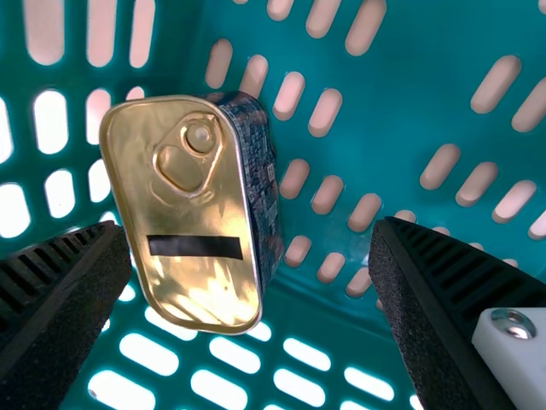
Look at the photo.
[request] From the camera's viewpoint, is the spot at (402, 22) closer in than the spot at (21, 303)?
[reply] no
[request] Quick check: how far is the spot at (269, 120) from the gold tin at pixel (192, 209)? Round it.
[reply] about 0.06 m
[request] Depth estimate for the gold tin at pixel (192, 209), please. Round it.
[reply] about 0.13 m
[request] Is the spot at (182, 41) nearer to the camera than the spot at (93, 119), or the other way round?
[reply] the spot at (93, 119)
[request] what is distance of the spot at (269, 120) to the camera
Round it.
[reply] about 0.15 m
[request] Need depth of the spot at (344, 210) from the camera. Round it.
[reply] about 0.16 m
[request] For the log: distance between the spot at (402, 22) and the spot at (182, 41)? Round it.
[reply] about 0.09 m
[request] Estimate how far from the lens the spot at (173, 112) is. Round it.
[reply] about 0.11 m
